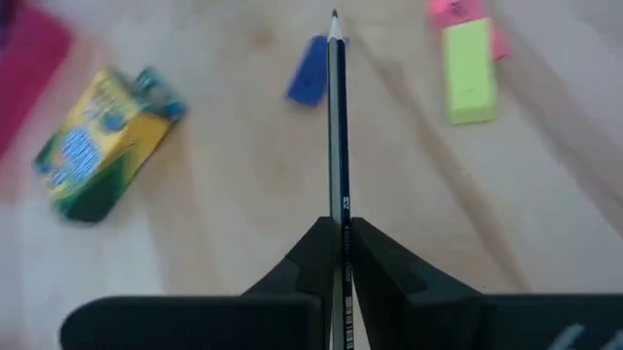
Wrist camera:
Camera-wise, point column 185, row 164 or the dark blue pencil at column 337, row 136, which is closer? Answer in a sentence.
Comparing point column 185, row 164 with the dark blue pencil at column 337, row 136, the nearer to the camera is the dark blue pencil at column 337, row 136.
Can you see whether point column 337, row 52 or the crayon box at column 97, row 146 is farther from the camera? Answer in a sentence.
Between point column 337, row 52 and the crayon box at column 97, row 146, the greater distance from the camera belongs to the crayon box at column 97, row 146.
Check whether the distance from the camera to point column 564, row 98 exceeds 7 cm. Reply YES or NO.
YES
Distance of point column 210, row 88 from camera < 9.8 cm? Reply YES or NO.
NO
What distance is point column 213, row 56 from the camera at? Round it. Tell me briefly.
Point column 213, row 56 is at a depth of 23 cm.
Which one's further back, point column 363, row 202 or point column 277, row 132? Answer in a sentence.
Out of point column 363, row 202 and point column 277, row 132, the one further from the camera is point column 277, row 132.
